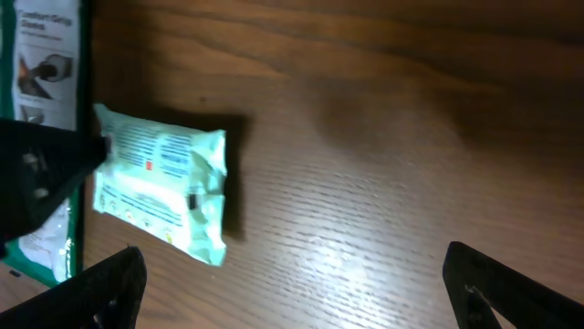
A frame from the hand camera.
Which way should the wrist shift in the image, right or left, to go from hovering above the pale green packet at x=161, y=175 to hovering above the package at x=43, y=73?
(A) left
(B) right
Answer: A
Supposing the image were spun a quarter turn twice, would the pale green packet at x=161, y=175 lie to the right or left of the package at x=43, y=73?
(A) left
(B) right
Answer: A
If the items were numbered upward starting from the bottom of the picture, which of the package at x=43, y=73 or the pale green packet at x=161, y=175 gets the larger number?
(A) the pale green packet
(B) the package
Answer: B
